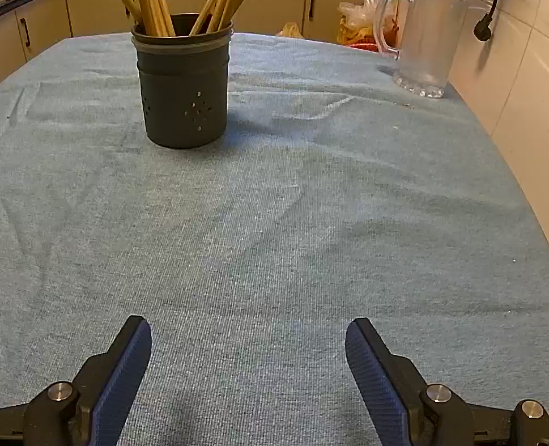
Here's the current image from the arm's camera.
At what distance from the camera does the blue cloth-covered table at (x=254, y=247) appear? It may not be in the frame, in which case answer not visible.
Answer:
It's about 21.8cm away.
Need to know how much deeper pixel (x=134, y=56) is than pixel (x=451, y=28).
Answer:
Around 7.3cm, I think.
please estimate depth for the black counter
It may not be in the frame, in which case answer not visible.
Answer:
not visible
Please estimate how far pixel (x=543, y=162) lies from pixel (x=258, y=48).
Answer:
About 46.0cm.
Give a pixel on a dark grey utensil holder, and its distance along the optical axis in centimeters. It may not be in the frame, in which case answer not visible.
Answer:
(x=184, y=88), 24.2cm
